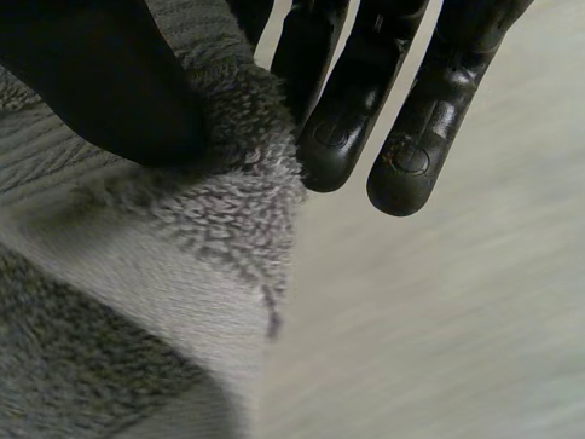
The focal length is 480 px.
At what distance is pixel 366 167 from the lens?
22.73 inches

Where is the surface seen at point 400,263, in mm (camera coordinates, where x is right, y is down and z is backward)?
(130, 52, -593)

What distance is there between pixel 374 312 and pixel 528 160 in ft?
0.850

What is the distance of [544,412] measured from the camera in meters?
0.626

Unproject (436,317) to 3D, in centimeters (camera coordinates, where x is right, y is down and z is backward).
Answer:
(17.6, 12.0, -60.4)

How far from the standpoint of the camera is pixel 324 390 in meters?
0.610

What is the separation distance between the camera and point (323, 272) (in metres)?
0.591

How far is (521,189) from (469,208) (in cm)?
6.5

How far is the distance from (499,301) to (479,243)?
0.077 meters

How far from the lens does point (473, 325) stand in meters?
0.607

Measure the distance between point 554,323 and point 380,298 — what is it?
0.216 meters

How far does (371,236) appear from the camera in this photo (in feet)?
1.929

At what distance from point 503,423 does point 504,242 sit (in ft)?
0.758

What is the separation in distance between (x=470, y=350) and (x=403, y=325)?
8.9cm

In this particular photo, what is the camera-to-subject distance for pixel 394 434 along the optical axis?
0.620 m

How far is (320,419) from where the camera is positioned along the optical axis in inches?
24.19

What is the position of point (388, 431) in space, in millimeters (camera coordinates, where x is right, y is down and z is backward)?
(120, 267, -620)

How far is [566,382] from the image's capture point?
2.041ft
